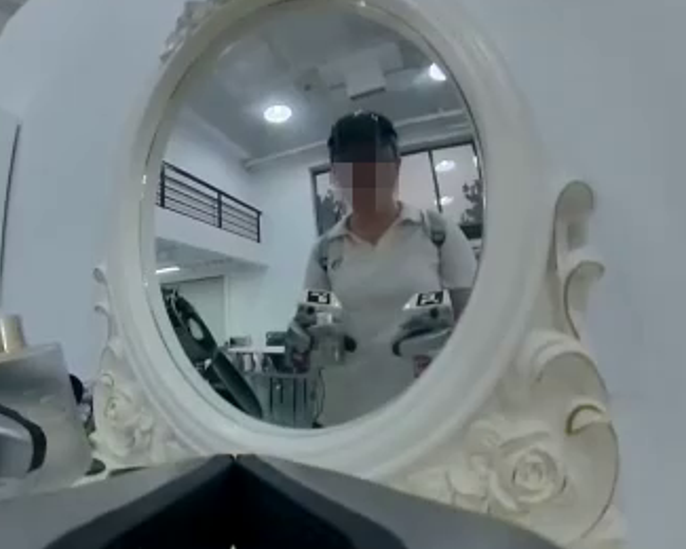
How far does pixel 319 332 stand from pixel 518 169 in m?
0.24

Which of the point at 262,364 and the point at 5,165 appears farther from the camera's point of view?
the point at 5,165

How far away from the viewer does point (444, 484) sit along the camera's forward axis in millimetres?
253

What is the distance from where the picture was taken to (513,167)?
275 mm

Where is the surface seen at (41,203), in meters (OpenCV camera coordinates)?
(-0.760, -0.212, 0.581)

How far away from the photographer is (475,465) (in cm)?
24.8

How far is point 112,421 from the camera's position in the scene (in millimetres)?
349

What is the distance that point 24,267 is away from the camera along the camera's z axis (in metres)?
0.59

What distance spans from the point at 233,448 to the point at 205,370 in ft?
0.40

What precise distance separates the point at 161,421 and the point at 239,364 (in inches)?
5.09

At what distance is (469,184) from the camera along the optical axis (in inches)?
12.13

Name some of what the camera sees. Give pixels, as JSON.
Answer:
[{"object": "oval mirror", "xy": [334, 245]}]

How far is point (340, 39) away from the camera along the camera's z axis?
36.9cm

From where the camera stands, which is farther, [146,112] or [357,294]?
[146,112]

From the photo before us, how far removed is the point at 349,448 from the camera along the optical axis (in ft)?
0.90

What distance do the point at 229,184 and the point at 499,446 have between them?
41.1cm

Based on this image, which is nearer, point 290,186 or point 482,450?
point 482,450

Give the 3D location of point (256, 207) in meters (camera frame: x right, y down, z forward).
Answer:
(-0.105, -0.085, 0.389)
